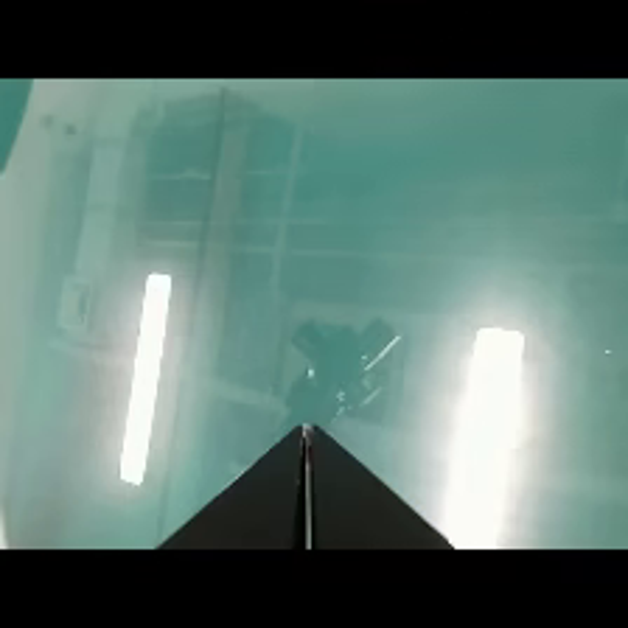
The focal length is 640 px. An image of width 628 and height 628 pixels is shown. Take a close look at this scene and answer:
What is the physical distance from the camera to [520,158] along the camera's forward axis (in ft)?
1.159

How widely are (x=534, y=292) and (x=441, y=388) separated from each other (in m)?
0.075

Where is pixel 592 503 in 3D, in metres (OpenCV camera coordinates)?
(0.161, 0.078, 0.325)

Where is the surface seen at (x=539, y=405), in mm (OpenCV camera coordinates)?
(143, 30, 345)

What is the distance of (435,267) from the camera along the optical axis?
38.6 centimetres

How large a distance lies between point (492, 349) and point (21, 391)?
42.5 cm

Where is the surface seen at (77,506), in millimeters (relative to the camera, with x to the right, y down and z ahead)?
(-175, 141, 575)

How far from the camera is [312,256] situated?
1.444 ft

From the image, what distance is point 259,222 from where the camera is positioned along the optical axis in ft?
1.539

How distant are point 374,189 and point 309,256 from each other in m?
0.063

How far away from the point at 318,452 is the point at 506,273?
252 mm

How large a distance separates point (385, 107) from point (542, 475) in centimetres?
23.9

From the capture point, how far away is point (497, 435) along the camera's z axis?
357mm

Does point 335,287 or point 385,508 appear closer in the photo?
point 385,508

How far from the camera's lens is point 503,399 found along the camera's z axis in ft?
1.169

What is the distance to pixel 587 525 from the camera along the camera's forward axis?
1.071 feet

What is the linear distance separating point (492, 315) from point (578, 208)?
0.070 metres

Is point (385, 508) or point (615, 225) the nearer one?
point (385, 508)

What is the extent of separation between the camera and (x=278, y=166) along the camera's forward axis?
0.457 metres

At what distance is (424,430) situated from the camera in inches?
15.17
